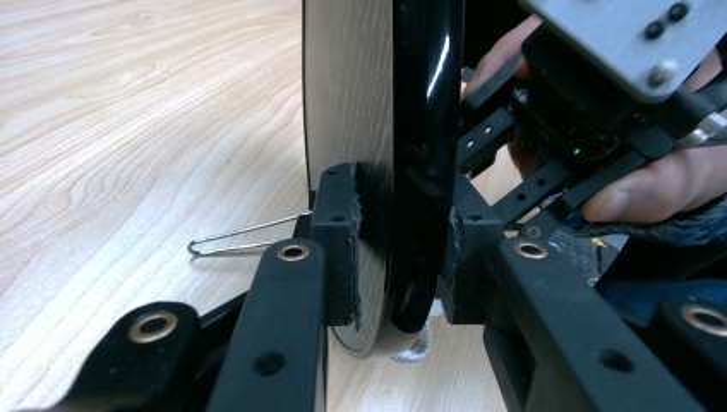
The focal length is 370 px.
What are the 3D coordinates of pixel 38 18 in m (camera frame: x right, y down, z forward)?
(-0.272, -0.158, 0.311)

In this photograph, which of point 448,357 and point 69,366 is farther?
point 448,357

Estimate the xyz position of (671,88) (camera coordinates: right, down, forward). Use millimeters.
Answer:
(78, -30, 94)

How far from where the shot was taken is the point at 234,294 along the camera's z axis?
7.90 inches

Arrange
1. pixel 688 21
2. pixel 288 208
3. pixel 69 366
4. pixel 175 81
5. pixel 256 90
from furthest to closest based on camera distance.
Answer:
pixel 256 90 → pixel 175 81 → pixel 288 208 → pixel 69 366 → pixel 688 21

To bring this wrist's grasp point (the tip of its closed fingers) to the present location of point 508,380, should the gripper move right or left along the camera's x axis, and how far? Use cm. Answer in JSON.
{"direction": "right", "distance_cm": 2.3}

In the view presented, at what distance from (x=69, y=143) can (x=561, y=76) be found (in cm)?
27.7

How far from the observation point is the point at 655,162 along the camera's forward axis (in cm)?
14.3

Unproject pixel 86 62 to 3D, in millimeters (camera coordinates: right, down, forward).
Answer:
(-219, -113, 292)

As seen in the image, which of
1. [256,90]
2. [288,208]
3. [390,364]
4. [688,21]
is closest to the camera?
[688,21]

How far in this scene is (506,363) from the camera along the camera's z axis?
7.2 centimetres

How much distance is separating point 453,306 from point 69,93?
0.310m

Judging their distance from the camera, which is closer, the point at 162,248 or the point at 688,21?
the point at 688,21

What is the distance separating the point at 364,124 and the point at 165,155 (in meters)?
0.205

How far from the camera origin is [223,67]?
1.117ft

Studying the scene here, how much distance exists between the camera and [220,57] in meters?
0.350

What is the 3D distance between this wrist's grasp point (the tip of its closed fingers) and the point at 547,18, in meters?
0.071

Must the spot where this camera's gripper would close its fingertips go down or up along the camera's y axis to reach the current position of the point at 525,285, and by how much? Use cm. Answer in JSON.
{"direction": "down", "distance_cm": 1.9}

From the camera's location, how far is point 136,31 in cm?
33.9

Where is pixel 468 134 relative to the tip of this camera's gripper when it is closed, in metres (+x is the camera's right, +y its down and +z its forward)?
(0.043, -0.028, 0.061)

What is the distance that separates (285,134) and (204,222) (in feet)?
0.352

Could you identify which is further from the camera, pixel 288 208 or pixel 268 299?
pixel 288 208

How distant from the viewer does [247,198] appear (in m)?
0.248

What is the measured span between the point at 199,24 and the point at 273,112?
0.501 ft

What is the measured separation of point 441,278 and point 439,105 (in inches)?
1.63

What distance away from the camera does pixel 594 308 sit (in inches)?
2.37

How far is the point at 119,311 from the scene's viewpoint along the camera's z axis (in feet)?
0.585
